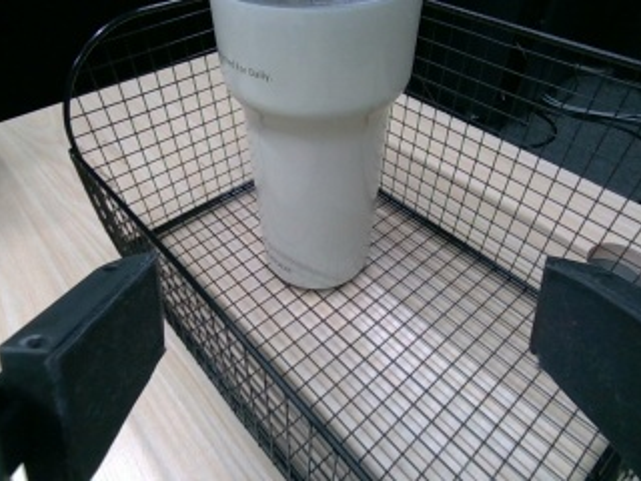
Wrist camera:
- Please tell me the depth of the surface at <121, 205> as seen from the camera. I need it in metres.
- The camera is 0.228 metres from the surface at <121, 205>.
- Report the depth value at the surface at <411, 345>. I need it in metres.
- It's 0.283 metres away.
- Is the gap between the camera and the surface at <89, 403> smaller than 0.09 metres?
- Yep
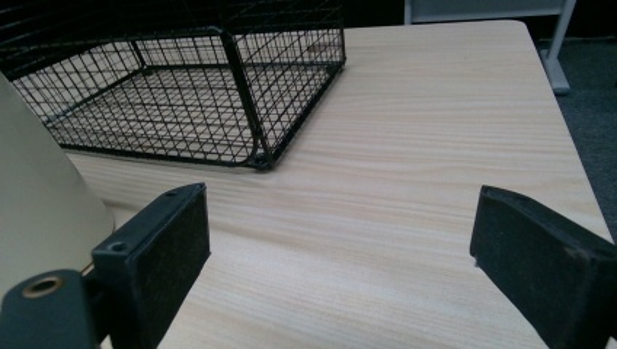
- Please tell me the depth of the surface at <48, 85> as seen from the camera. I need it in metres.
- The camera is 0.532 metres from the surface at <48, 85>.
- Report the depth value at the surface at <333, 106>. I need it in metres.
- It's 0.304 metres away.
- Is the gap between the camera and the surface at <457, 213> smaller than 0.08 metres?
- Nope
